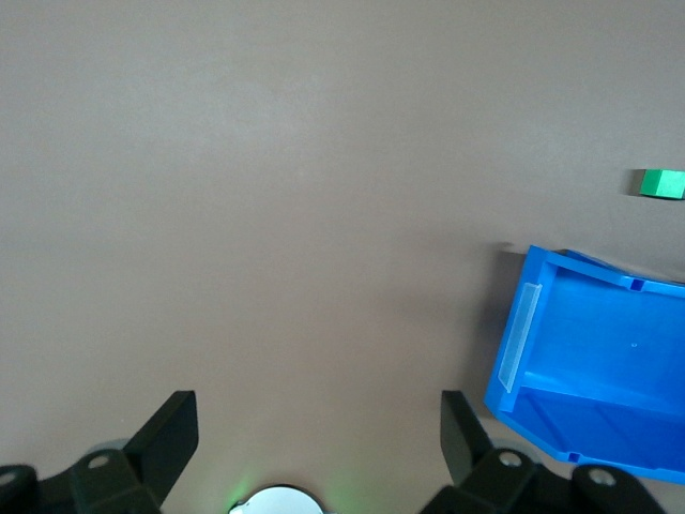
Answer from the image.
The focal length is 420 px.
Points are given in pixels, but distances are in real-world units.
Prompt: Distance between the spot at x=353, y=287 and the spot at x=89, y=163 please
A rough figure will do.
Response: 43 cm

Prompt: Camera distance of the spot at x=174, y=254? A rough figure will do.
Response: 63 cm

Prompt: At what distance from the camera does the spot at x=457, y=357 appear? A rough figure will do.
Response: 64 cm

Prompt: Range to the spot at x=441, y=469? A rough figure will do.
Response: 68 cm

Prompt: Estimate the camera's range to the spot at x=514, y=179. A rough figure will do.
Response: 58 cm

